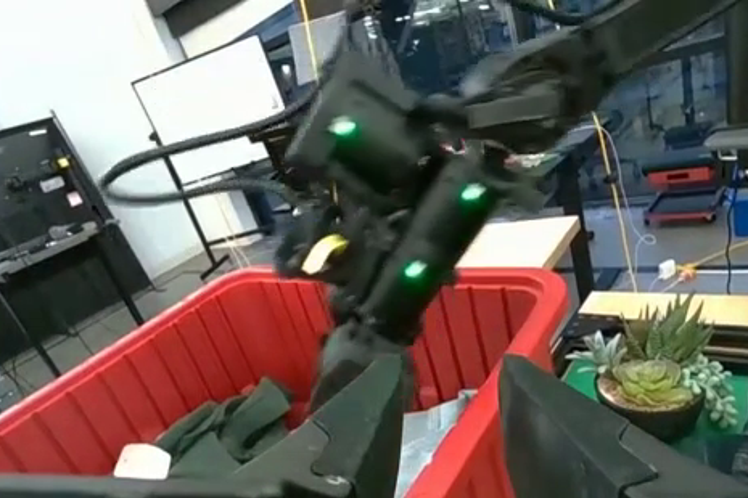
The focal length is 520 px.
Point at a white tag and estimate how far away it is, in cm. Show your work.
Pixel: (142, 463)
Edge pixels: (118, 459), (170, 463)
Apparent size = sqrt((170 - 118)^2 + (463 - 459)^2) = 52 px
Physical size: about 5.3 cm
Depth = focal length * physical size / apparent size = 520 * 5.3 / 52 = 53.0 cm
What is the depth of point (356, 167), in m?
0.277
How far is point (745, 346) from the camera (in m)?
0.594
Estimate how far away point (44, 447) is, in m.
0.471
